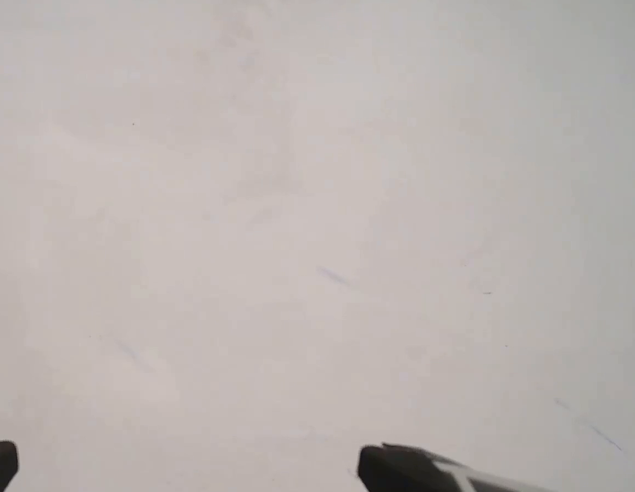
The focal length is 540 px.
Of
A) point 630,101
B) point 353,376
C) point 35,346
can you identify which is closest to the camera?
point 35,346

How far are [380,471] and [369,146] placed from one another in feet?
0.47

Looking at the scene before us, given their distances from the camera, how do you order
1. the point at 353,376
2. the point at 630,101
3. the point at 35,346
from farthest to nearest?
the point at 630,101 → the point at 353,376 → the point at 35,346

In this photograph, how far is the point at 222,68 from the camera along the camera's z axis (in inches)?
8.15

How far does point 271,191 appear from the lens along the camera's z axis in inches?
8.27

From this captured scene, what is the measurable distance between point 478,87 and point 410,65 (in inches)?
1.14

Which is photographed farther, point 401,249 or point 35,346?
point 401,249

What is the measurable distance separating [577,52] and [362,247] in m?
0.12

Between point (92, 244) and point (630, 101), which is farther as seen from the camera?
point (630, 101)

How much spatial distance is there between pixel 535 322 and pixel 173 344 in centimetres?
14.7

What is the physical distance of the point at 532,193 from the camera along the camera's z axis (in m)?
0.23

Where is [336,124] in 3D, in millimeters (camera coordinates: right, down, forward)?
(8, -47, 215)

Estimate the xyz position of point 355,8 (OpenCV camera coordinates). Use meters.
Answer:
(0.016, -0.092, 0.218)

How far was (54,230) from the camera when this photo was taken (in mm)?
193

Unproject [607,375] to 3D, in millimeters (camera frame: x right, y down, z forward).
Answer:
(126, 54, 238)

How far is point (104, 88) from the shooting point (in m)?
0.20

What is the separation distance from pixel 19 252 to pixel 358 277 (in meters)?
0.13

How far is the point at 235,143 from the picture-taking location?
0.681 ft

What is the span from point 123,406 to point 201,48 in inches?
5.62

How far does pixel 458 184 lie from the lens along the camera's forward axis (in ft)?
0.74

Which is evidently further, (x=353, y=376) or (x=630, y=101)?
(x=630, y=101)

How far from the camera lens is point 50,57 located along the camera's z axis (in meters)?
0.19

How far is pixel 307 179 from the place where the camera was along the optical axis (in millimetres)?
213
